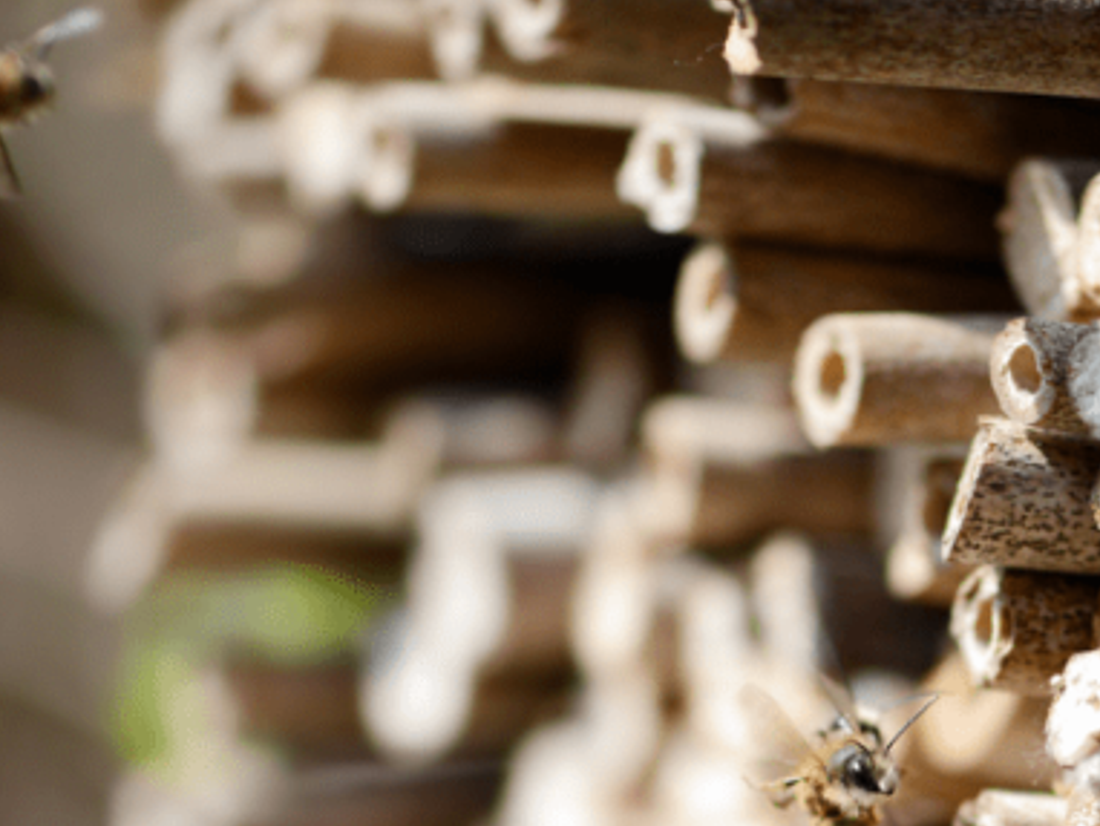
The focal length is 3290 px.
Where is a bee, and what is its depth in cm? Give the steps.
Location: (827, 767)
Endpoints: (747, 692), (876, 815)
Apparent span = √((876 - 747)² + (815 - 692)²) = 178 px
Actual span ≈ 1.3 cm
Distance from the camera = focal length · actual span / apparent span = 3290 · 1.3 / 178 = 24.0 cm
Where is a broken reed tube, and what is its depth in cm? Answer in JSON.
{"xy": [966, 18], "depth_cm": 20.2}
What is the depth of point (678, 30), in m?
0.233
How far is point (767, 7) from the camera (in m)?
0.200
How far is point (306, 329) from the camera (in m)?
0.308
